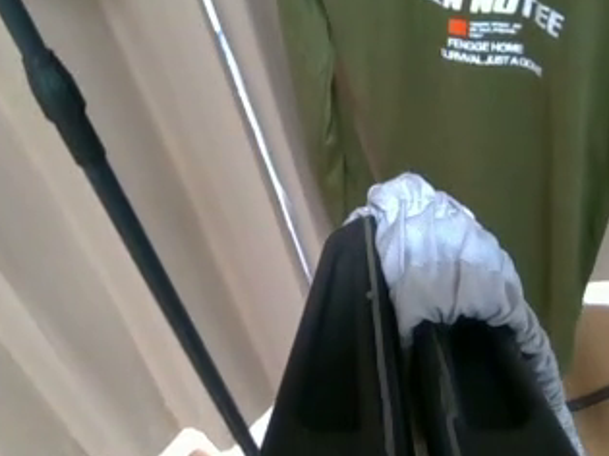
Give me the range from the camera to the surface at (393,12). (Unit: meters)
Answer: approx. 0.538 m
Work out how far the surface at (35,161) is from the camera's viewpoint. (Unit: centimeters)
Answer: approx. 74.7 cm
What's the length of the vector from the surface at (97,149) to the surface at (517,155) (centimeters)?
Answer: approx. 35.5 cm
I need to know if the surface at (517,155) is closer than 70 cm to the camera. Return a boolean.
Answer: true
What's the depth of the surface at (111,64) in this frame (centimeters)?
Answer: approx. 71.0 cm
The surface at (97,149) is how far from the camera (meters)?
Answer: approx. 0.526 m
